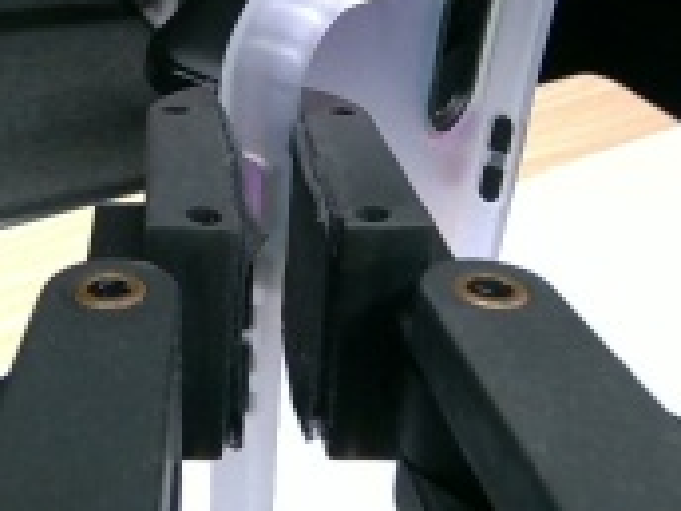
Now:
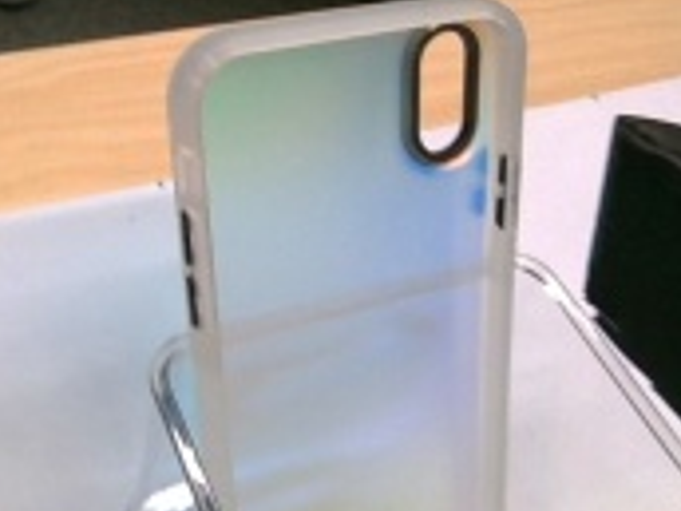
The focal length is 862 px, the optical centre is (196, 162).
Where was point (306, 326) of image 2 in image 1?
out of view
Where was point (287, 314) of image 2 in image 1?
out of view
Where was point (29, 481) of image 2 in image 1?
out of view
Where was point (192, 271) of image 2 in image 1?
out of view
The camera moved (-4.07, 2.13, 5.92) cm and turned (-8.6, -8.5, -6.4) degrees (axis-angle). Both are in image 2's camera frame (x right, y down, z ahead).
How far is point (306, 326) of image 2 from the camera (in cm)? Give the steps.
In image 1: out of view, so can't triangulate
Depth by eye ≈ 17.7 cm
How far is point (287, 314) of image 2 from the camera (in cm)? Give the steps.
In image 1: out of view, so can't triangulate
Depth by eye ≈ 17.4 cm
